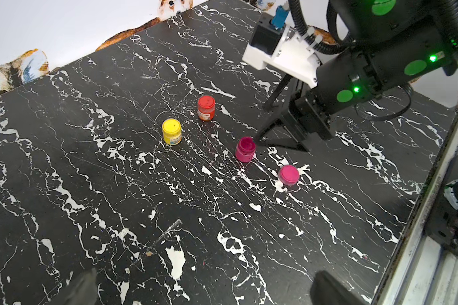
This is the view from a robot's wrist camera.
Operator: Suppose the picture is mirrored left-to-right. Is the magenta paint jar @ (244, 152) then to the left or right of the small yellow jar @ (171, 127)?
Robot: left
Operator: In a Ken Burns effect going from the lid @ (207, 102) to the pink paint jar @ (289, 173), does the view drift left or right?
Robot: right
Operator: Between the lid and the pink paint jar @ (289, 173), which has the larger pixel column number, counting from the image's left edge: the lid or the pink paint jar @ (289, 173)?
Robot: the pink paint jar
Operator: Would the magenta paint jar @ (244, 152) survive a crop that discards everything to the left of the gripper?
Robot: yes
